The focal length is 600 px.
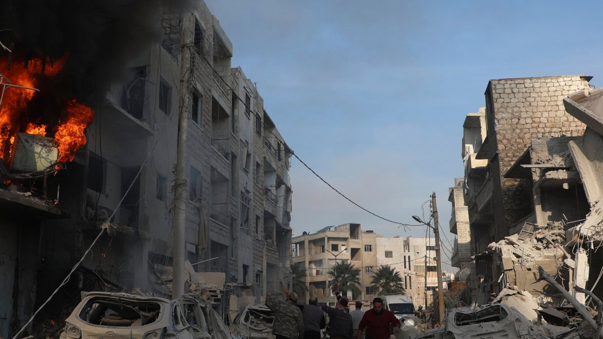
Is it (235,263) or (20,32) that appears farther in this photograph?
(235,263)

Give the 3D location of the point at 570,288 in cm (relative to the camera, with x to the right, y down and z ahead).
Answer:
(723, 322, 1640)

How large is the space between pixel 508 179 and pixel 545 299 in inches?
403

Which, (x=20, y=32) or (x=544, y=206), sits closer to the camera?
(x=20, y=32)

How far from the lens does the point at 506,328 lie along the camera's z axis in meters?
10.7

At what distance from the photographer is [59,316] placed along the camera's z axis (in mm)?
14321

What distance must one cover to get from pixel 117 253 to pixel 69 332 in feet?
35.4

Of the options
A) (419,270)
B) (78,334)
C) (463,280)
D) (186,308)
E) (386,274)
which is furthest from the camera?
(419,270)

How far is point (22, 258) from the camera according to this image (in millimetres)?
13337

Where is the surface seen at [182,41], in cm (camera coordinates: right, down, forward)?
(-269, -287, 1329)

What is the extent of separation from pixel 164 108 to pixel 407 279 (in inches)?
2388

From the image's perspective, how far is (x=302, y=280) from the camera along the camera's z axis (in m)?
66.7

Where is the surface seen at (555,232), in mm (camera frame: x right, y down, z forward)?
(7988, 1991, 19233)

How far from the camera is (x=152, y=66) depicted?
19.4 meters

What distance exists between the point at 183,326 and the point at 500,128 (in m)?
22.4

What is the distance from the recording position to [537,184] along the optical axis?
22827 millimetres

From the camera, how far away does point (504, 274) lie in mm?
19535

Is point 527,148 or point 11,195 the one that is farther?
point 527,148

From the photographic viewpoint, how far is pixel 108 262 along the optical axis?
55.5 feet

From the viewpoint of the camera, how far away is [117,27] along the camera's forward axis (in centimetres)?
1583

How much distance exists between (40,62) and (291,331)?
351 inches

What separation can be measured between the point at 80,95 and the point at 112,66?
1317mm

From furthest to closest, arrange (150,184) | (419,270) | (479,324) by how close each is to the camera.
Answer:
(419,270), (150,184), (479,324)
